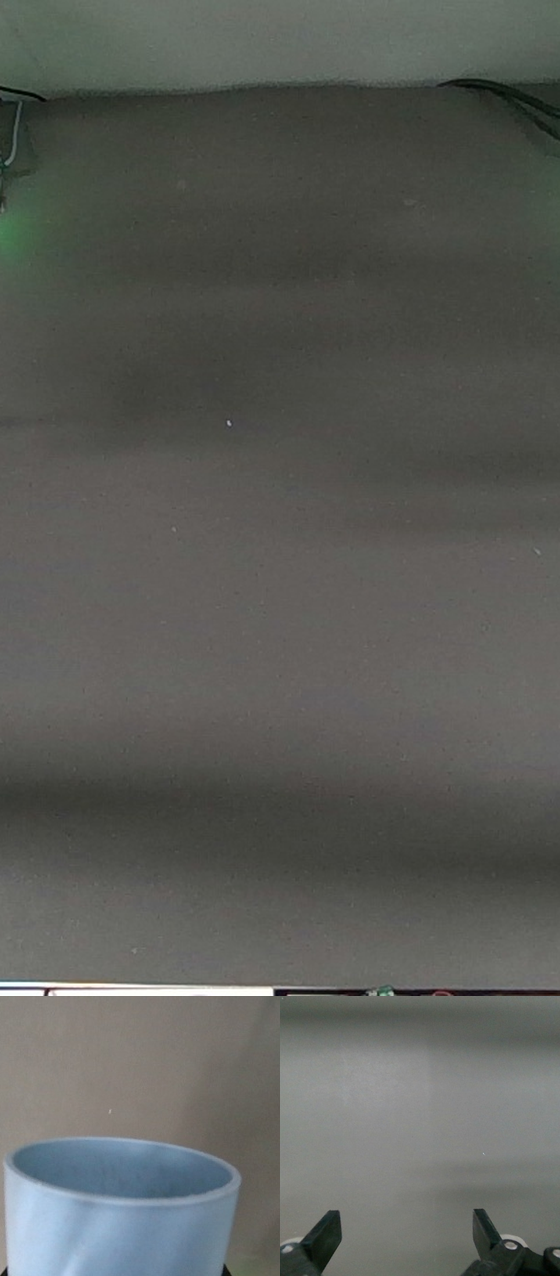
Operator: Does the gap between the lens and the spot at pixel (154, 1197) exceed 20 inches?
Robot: No.
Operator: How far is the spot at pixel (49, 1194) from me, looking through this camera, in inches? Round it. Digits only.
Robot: 4
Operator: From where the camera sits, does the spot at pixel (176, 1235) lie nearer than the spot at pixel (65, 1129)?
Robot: Yes.
